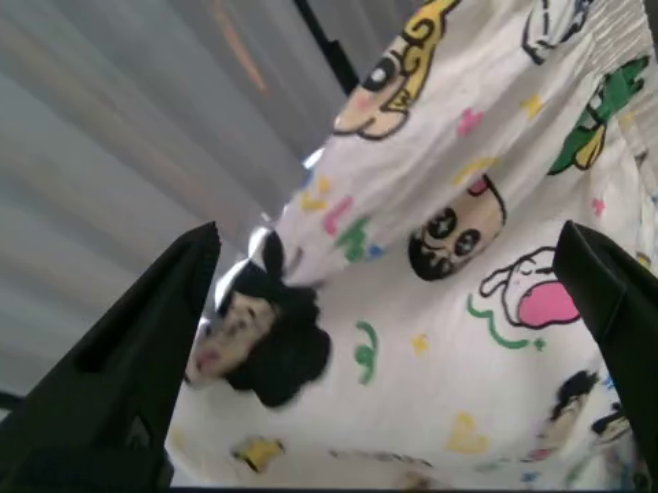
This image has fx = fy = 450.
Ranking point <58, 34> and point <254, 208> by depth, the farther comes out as point <254, 208>.
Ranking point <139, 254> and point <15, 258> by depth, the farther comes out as point <139, 254>.
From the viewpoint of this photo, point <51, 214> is 106.6 cm away.
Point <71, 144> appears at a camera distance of 104.1 cm.
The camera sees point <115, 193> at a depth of 117.8 cm.
